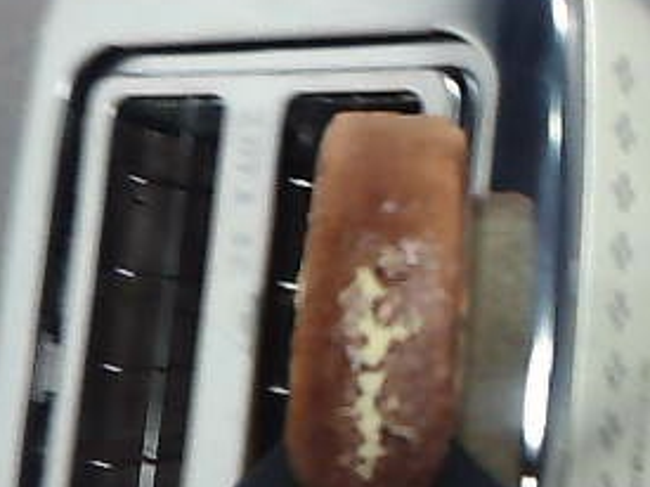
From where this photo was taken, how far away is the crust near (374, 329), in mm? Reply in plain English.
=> In camera coordinates, the crust near (374, 329) has a depth of 104 mm.
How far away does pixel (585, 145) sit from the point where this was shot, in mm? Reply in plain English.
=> Pixel (585, 145) appears at a camera distance of 220 mm.
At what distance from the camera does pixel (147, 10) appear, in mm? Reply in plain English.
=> The estimated depth of pixel (147, 10) from the camera is 273 mm.
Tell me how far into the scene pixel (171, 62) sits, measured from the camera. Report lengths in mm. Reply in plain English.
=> The camera depth at pixel (171, 62) is 269 mm.
